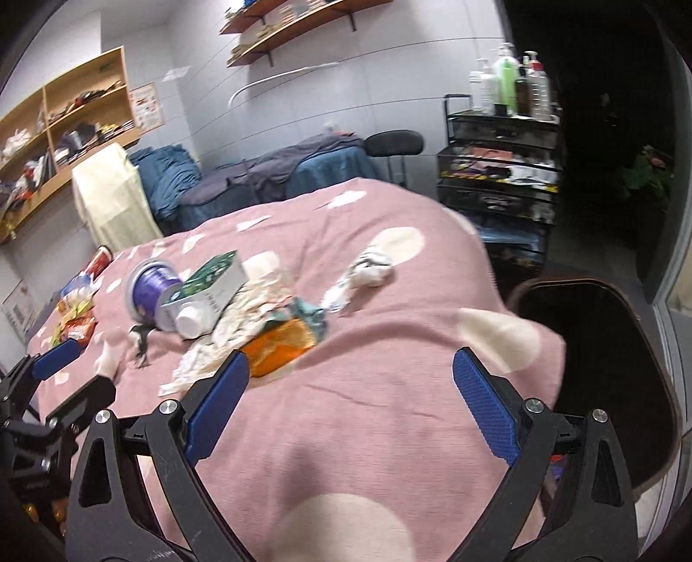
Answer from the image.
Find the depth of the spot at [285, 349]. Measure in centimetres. About 22 cm from the camera.
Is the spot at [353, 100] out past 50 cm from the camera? yes
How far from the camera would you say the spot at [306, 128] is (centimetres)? The spot at [306, 128] sits about 153 cm away.
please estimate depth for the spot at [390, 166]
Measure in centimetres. It's 130 cm away.
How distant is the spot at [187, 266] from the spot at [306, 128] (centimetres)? 144 cm or so.
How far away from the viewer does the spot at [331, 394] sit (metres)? The spot at [331, 394] sits about 0.16 m away.
